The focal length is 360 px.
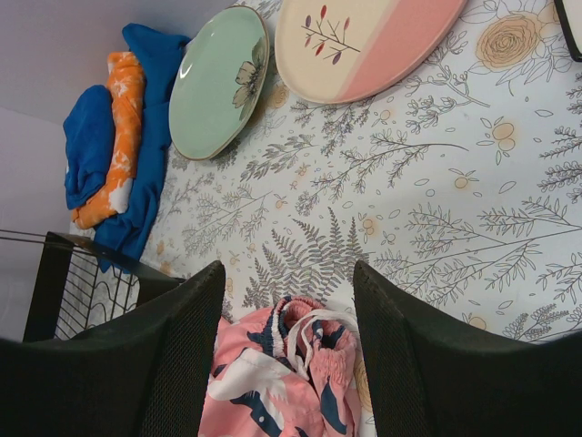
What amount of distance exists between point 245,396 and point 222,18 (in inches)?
17.50

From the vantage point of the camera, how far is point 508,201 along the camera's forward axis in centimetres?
23.1

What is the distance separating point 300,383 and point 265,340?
0.156ft

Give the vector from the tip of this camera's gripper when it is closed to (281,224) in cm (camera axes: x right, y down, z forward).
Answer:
(-0.9, -1.7, 21.3)

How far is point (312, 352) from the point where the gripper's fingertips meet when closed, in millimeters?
158

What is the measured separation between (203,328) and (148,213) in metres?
0.455

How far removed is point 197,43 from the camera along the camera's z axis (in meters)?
0.492

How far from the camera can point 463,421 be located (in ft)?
0.193

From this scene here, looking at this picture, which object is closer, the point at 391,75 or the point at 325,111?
the point at 391,75

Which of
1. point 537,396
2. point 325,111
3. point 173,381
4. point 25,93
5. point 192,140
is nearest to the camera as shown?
point 537,396

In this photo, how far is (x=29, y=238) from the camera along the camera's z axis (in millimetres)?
766

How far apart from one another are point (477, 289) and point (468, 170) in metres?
0.083

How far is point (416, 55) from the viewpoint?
0.920 feet

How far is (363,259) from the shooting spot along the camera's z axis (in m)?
0.295

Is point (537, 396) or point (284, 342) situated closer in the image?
point (537, 396)

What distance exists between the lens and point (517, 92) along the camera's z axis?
0.776 feet

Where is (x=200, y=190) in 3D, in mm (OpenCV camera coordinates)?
(-119, -42, 469)

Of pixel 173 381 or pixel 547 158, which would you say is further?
pixel 547 158

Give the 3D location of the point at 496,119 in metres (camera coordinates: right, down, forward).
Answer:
(0.141, -0.071, 0.243)

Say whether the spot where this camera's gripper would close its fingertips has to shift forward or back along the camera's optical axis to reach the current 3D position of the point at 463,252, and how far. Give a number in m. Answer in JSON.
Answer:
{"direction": "forward", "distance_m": 0.095}

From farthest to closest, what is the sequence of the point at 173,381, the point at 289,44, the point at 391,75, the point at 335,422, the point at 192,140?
the point at 192,140 → the point at 289,44 → the point at 391,75 → the point at 335,422 → the point at 173,381

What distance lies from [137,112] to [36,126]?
1.499ft

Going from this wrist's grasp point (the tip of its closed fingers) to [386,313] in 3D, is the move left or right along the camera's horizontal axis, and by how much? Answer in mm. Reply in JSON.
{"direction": "right", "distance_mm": 27}

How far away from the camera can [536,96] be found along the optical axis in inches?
9.01

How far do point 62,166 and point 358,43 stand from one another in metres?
0.796

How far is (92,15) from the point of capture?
1.743 ft

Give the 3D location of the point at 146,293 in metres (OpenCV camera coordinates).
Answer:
(-0.163, 0.080, 0.400)
